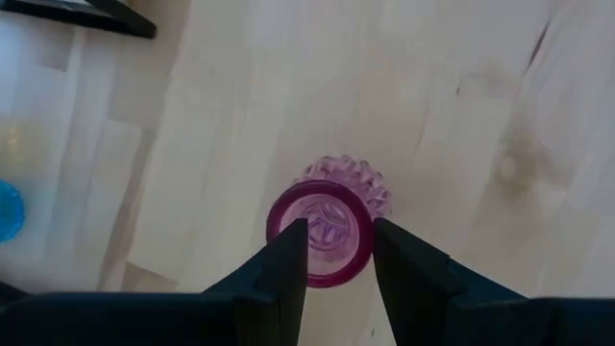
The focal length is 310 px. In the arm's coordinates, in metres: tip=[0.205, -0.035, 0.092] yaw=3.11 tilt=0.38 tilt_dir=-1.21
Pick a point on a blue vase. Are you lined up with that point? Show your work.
Blue vase: pixel (12, 203)
Going straight down, the gripper lands at: (349, 204)
Gap right in the image ≈ -0.277 m
Gap up in the image ≈ -0.003 m
Image right, in the arm's axes = (cos(yaw), sin(yaw)) = (cos(3.11), sin(3.11)) = (-1.000, 0.032)
Image up, in the arm's axes = (-sin(yaw), cos(yaw)) = (-0.032, -1.000)
Move = gap right * image right + gap up * image up = -0.277 * (-1.000, 0.032) + (-0.003) * (-0.032, -1.000) = (0.277, -0.006) m
New position = tip + move = (0.205, -0.035) + (0.277, -0.006) = (0.482, -0.041) m
Distance to move = sqrt(0.277^2 + (-0.006)^2) = 0.277 m
Lined up (within 0.02 m)? 0.277 >= 0.02, so no
